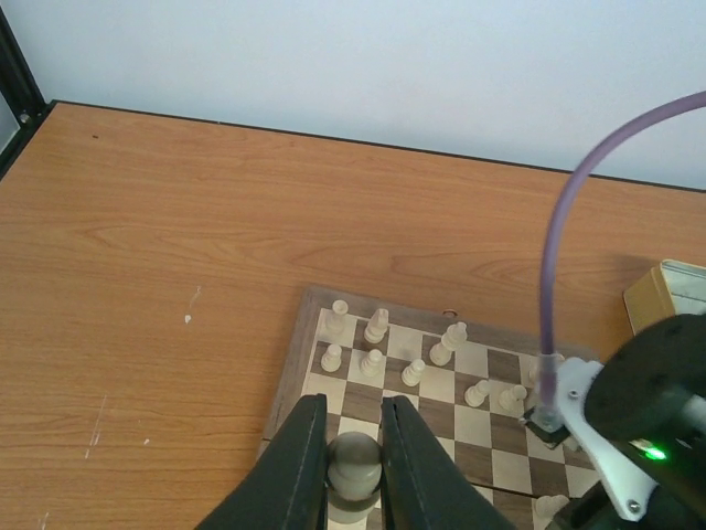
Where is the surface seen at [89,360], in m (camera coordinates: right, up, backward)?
(-0.215, -0.078, -0.353)

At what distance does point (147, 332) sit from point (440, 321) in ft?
0.864

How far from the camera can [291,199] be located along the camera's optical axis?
50.0 cm

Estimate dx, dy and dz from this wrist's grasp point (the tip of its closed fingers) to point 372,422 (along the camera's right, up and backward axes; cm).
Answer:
(1.6, -8.7, -24.1)

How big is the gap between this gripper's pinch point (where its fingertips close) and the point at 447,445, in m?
0.273

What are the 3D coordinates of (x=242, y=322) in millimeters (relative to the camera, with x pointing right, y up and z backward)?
(-99, -52, -396)

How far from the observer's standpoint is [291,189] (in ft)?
1.672

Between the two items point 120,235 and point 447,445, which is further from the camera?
point 120,235

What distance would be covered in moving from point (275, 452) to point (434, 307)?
15.37 inches

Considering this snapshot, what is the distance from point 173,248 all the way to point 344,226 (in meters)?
0.182

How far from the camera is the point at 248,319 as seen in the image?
39.9cm

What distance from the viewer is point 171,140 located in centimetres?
52.7

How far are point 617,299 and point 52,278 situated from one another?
0.589 metres

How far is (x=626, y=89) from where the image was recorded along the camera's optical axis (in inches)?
21.59

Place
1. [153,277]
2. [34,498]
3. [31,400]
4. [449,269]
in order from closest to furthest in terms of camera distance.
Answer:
[34,498]
[31,400]
[153,277]
[449,269]

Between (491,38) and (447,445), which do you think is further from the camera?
(491,38)

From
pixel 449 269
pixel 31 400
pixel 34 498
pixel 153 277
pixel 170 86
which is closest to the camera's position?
pixel 34 498

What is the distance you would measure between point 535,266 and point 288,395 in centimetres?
32.7

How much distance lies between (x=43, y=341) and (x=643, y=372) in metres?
0.415

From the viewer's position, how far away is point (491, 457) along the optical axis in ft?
1.100

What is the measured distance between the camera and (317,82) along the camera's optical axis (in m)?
0.542

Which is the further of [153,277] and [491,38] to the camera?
[491,38]

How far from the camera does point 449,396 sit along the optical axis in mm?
360

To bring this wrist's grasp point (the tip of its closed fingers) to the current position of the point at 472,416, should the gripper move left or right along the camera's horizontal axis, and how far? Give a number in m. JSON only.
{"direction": "right", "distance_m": 0.100}

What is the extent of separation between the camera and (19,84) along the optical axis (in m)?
0.525

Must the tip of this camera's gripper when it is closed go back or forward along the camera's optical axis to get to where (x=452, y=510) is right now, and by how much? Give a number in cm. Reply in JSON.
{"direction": "back", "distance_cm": 4.4}

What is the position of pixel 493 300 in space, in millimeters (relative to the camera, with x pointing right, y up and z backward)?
(154, -37, -461)
